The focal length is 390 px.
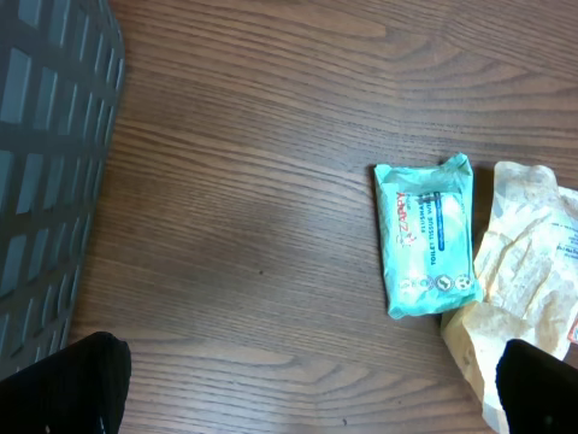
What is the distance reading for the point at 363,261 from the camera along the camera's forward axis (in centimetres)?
32.9

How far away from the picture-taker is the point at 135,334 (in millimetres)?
323

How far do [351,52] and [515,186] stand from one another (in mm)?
168

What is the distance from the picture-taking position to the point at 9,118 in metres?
0.158

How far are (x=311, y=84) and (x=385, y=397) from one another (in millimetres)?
275

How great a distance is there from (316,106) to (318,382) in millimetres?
233

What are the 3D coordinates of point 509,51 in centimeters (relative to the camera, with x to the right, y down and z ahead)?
(18.8, -14.1, 32.0)

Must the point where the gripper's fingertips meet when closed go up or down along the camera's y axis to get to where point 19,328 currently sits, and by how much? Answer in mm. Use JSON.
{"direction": "down", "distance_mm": 25}

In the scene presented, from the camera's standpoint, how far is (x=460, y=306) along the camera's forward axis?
12.37 inches

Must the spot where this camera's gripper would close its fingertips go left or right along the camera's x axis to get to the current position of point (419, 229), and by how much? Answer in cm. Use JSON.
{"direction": "right", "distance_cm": 9.8}

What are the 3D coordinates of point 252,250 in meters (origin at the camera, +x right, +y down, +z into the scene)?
(-0.029, 0.027, 0.323)

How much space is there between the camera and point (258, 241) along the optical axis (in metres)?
0.322

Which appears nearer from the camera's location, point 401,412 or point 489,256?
point 489,256

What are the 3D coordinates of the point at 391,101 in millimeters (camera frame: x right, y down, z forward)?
(85, -95, 318)

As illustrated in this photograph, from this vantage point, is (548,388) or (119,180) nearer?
(548,388)

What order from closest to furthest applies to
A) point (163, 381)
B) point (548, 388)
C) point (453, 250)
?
point (548, 388) < point (453, 250) < point (163, 381)

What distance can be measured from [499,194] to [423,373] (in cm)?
16.9

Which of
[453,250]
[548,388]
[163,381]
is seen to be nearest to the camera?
[548,388]

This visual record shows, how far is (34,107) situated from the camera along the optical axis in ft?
0.576

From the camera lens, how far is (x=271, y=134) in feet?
1.034

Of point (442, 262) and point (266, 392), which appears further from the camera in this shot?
point (266, 392)

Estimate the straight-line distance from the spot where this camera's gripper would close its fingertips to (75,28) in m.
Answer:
0.198

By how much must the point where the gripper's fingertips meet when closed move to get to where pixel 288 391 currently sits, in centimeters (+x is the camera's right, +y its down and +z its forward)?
(-0.5, 11.5, 24.0)

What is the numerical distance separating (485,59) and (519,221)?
140mm

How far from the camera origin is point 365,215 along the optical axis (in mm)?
325

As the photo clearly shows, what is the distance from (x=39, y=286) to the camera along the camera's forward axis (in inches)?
8.96

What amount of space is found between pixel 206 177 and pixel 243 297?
0.334 feet
